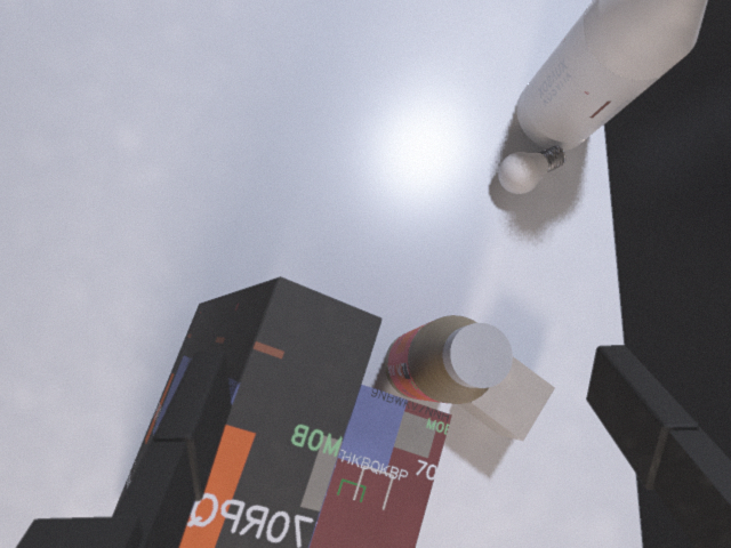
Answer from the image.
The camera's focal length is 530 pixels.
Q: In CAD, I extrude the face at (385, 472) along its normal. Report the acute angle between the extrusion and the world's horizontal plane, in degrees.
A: 90
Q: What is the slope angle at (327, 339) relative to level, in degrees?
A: 18
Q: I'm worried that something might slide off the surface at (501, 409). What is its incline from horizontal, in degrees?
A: 0
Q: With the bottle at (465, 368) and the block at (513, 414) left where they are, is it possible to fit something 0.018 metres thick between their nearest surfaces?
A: no
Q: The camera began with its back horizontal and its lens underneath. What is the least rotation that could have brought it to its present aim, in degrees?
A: 14
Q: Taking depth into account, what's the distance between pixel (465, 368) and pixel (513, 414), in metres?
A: 0.113
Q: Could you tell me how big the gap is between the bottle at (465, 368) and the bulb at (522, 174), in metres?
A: 0.122
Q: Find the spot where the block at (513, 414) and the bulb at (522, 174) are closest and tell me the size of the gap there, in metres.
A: 0.121
